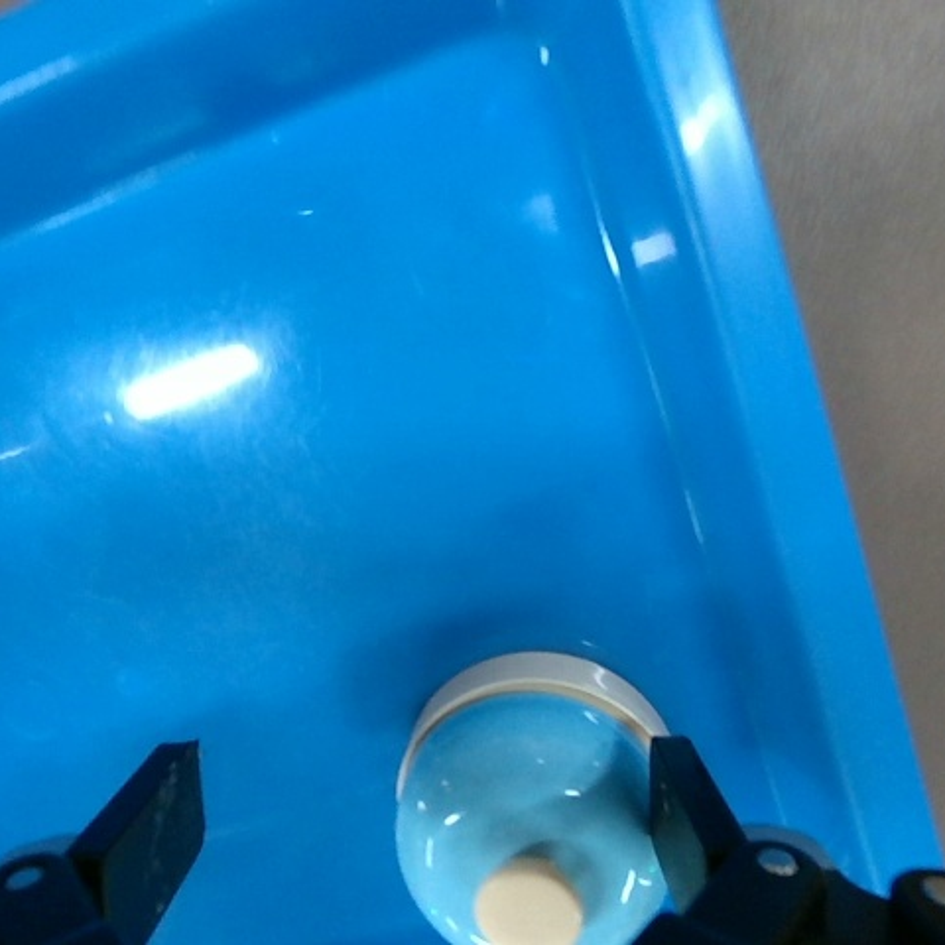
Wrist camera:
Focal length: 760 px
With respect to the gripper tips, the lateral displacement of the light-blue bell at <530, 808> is 2.1 centimetres right.
